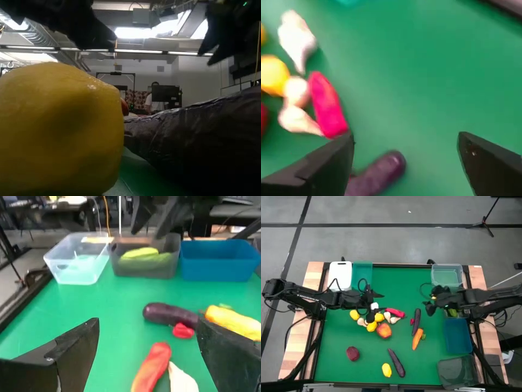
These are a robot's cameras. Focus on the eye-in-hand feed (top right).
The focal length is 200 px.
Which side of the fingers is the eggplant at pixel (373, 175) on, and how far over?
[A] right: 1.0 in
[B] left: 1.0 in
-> [B] left: 1.0 in
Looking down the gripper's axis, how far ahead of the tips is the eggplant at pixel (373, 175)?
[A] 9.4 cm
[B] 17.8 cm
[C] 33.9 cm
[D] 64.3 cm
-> [A] 9.4 cm
